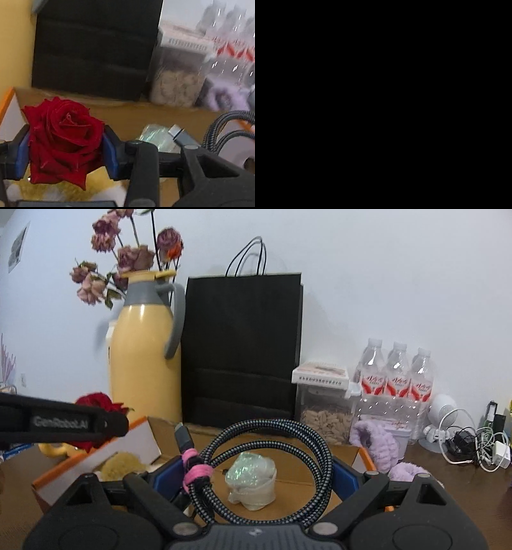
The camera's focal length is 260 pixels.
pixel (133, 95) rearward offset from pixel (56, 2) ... 8.3 centimeters
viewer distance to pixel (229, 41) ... 55.3 centimeters
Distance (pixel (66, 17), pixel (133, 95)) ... 19.3 centimeters
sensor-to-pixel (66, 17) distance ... 42.5 centimeters
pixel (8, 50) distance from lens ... 29.6 centimeters
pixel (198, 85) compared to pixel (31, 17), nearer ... pixel (31, 17)
